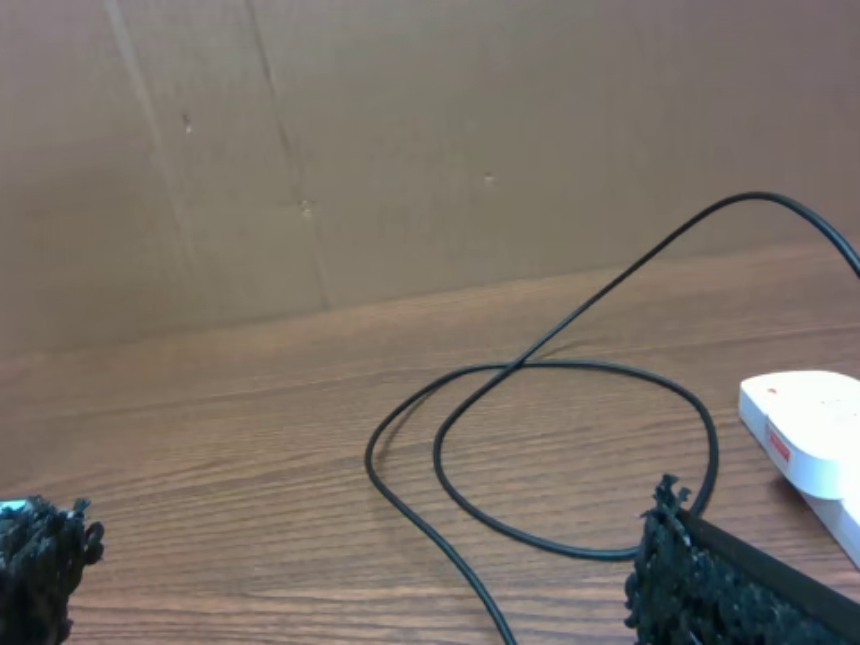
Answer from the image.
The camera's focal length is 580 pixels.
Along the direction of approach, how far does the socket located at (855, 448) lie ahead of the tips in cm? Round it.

About 14 cm

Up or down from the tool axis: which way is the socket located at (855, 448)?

Down

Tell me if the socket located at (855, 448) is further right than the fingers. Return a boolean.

True

